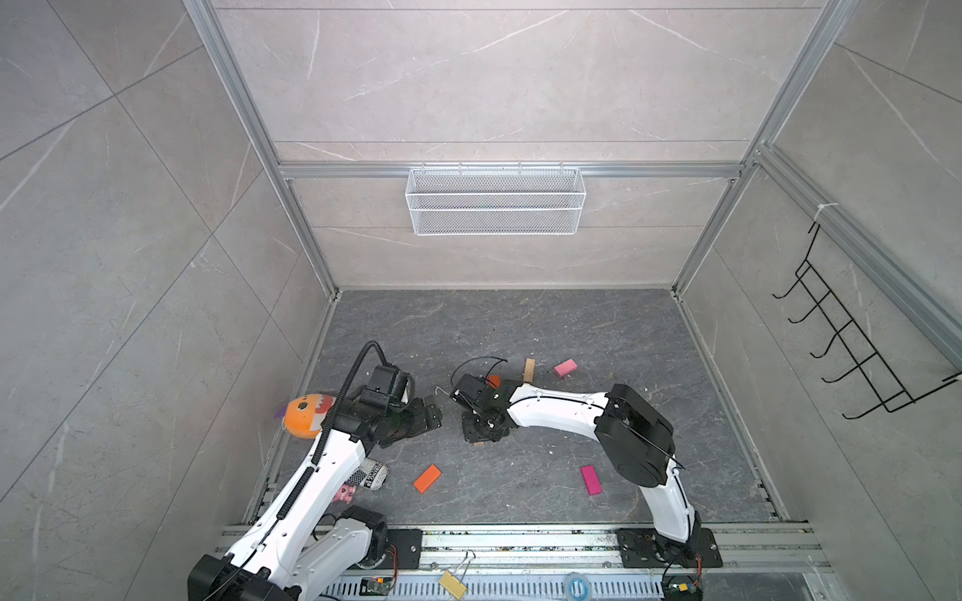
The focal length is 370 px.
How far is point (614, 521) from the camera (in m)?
0.791
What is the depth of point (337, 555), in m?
0.553
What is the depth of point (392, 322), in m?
1.145
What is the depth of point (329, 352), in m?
1.072
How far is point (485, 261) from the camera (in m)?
1.189
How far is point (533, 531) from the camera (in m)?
0.783
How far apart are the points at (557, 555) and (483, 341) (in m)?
0.566
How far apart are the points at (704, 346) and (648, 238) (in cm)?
38.3
